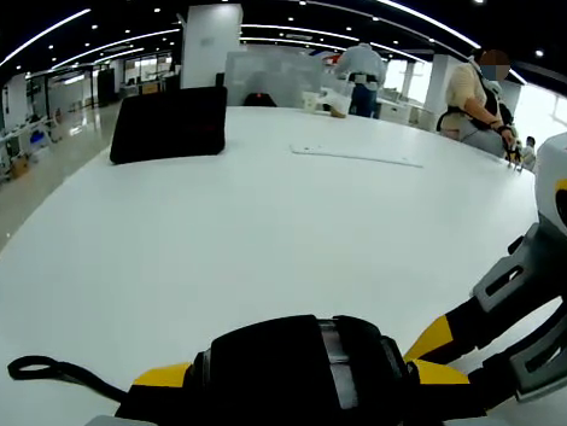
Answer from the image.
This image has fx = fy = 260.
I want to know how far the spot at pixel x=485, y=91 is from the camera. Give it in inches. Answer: 42.8 inches from the camera.
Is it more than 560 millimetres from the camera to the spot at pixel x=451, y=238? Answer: No
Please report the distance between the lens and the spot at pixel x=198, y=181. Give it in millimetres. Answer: It's about 352 millimetres away.
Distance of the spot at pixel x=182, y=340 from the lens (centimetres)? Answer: I'd estimate 15.1 centimetres.
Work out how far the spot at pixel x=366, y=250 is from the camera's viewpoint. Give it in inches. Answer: Approximately 9.8 inches.
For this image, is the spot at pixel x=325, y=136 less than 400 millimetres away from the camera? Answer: No
